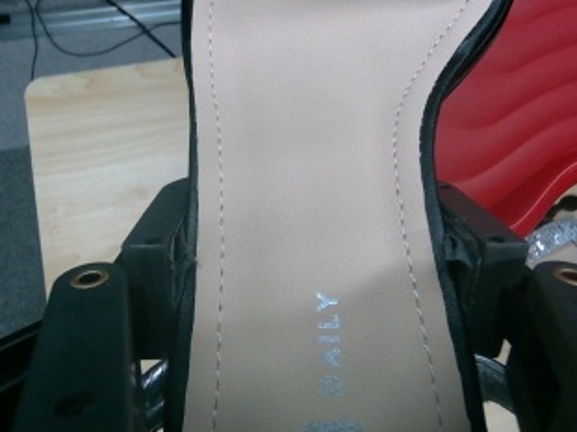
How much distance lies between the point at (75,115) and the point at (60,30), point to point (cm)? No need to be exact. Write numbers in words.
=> Ninety-six centimetres.
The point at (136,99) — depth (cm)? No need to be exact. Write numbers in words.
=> Fifty-three centimetres.
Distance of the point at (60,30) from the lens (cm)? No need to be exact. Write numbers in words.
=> One hundred twenty-three centimetres.
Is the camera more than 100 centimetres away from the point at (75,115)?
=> No.
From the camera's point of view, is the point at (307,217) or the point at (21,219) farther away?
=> The point at (21,219).
